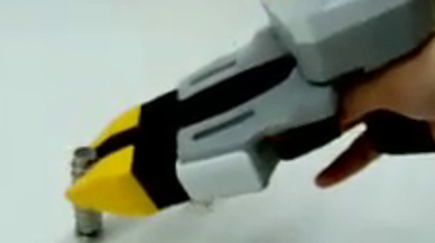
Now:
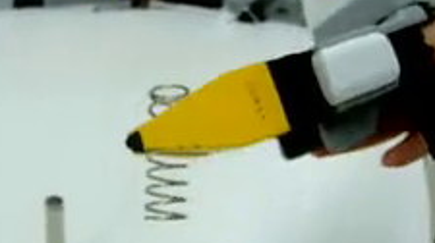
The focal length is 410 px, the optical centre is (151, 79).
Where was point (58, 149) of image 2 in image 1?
[175, 70]
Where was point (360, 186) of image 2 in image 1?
out of view
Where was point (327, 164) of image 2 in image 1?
hidden
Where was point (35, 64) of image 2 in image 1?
out of view
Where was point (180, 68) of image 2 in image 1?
hidden
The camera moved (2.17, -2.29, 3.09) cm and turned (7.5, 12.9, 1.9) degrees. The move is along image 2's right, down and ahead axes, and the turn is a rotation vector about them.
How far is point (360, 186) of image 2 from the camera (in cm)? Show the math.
Match in image 1: out of view, so can't triangulate
Depth ≈ 37.9 cm
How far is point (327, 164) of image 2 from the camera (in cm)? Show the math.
Match in image 1: hidden, so can't triangulate
Depth ≈ 42.4 cm
